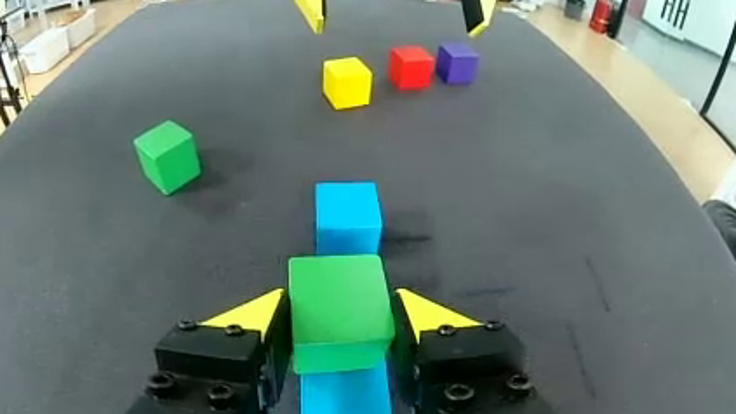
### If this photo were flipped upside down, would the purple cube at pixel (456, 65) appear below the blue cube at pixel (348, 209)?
yes

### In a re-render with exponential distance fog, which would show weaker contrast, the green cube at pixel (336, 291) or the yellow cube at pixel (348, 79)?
the yellow cube

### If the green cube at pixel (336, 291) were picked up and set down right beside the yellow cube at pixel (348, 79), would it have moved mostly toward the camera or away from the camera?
away from the camera

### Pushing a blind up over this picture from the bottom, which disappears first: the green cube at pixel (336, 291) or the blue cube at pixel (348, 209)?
the green cube

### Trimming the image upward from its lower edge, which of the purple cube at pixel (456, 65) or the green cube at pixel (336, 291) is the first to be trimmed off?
the green cube

